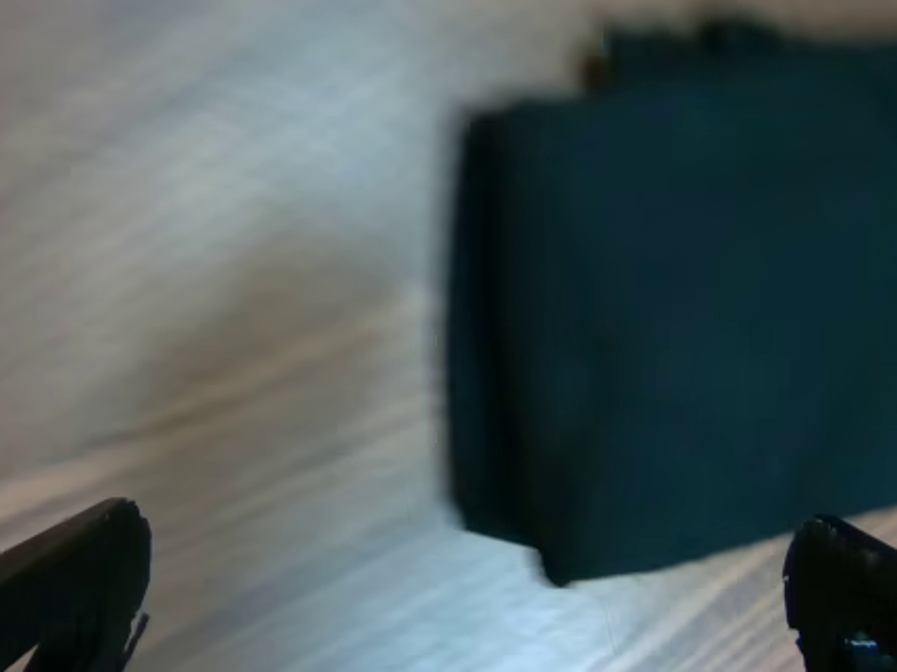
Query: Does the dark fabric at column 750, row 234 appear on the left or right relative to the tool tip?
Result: The dark fabric at column 750, row 234? right.
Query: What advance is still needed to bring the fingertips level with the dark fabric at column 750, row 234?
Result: 15.0 centimeters from the fingertips.
